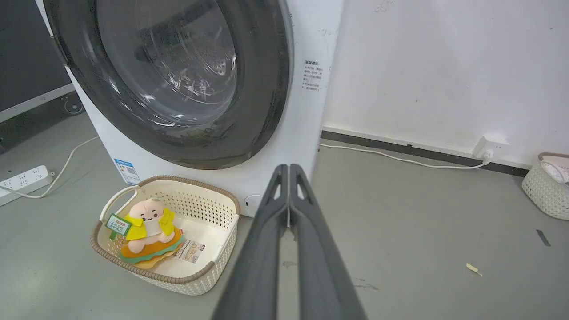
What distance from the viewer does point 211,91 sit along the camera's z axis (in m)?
0.467

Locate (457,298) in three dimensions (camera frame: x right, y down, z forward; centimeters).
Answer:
(44.7, 35.9, 53.1)

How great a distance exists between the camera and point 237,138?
1.387ft

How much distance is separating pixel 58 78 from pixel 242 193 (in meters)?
1.109

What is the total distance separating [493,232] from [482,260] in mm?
143

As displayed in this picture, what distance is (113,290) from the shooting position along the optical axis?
1.670ft

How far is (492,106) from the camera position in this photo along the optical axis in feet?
2.526

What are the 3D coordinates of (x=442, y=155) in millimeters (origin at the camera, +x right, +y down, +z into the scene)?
(686, -11, 917)

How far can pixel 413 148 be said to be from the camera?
3.052ft

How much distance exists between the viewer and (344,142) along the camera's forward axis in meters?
1.003

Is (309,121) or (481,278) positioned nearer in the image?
(309,121)

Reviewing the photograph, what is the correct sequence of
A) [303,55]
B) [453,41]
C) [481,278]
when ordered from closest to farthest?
1. [303,55]
2. [481,278]
3. [453,41]

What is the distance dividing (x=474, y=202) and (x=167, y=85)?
3.496ft

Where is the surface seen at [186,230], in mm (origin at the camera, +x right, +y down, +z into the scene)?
(-278, 210, 629)

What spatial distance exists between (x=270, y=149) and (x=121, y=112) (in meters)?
0.343

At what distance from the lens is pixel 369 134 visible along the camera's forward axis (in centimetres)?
94.6

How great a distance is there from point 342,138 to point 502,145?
62.4 cm

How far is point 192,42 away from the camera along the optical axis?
0.418 m

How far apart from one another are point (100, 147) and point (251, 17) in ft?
3.268

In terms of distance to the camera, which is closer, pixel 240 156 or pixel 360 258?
pixel 240 156

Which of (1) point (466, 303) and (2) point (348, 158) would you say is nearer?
(1) point (466, 303)

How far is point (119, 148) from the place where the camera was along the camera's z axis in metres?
0.615

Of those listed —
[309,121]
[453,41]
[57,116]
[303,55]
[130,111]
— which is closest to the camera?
[303,55]
